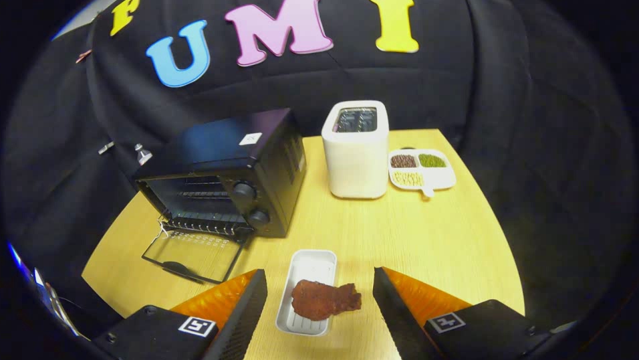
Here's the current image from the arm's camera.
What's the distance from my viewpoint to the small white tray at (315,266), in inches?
approx. 12.3 in
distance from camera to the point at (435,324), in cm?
approx. 5.9 cm
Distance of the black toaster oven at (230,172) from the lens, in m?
approx. 0.296 m
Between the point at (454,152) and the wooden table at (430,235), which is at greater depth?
the point at (454,152)
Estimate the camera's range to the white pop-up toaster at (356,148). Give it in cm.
approx. 36.7 cm
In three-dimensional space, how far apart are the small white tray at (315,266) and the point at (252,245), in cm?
approx. 14.6 cm
